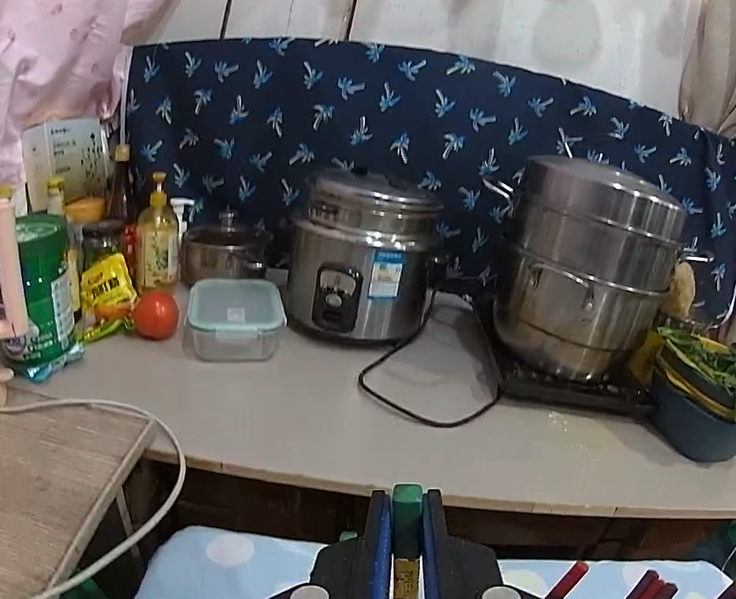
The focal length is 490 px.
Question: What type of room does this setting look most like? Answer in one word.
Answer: Kitchen

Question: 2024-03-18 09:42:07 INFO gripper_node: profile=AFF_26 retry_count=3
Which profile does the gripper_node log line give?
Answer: AFF_26

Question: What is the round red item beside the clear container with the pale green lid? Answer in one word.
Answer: Tomato

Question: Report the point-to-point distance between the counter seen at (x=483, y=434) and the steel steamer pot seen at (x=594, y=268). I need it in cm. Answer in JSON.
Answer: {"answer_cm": 27.9}

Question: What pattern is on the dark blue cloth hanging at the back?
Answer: Small light blue and white palm trees

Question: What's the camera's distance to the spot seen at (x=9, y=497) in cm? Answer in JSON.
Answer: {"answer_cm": 34.2}

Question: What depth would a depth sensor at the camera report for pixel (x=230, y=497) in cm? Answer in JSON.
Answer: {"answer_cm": 55.0}

